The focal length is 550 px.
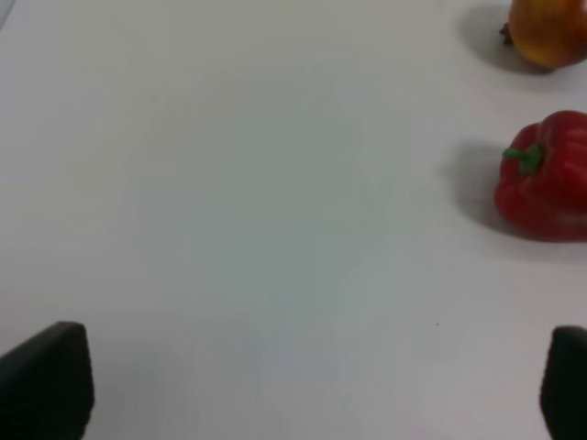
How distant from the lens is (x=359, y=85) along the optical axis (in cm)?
40.8

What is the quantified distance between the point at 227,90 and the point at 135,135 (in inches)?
2.85

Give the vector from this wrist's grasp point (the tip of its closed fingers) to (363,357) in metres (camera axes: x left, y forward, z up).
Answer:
(-0.033, 0.190, -0.046)

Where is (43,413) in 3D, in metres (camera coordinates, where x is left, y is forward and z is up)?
(0.047, 0.103, -0.035)

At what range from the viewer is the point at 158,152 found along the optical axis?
1.213ft

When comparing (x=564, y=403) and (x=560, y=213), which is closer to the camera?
(x=564, y=403)

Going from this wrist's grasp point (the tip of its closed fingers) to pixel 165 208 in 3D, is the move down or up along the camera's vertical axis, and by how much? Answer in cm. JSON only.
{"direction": "up", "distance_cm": 4.0}

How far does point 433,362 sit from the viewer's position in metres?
0.315

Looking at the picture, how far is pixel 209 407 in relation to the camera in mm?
296

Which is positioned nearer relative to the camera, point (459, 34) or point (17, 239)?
point (17, 239)

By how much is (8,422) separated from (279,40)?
375 millimetres

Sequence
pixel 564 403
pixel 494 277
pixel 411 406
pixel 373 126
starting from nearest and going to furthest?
pixel 564 403, pixel 411 406, pixel 494 277, pixel 373 126

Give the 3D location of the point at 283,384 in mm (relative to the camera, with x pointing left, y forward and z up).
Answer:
(8, 304, -88)

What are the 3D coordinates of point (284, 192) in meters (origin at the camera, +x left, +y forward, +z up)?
(0.009, 0.361, 0.020)

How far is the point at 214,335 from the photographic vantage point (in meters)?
0.315

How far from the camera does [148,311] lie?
1.048ft

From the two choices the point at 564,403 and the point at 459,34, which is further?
the point at 459,34

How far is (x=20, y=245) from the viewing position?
1.093ft

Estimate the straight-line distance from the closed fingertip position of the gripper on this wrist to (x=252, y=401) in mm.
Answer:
189

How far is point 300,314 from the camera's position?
1.061ft

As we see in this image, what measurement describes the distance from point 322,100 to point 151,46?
133mm

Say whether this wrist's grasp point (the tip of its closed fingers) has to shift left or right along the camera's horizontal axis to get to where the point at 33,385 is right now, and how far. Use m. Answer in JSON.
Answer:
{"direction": "left", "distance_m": 0.050}

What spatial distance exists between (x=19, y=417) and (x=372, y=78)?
36.1 centimetres

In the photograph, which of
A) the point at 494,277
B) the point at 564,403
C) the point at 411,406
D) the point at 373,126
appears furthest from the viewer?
the point at 373,126

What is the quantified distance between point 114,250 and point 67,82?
0.453ft

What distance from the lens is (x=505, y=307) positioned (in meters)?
0.334

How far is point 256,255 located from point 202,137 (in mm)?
95
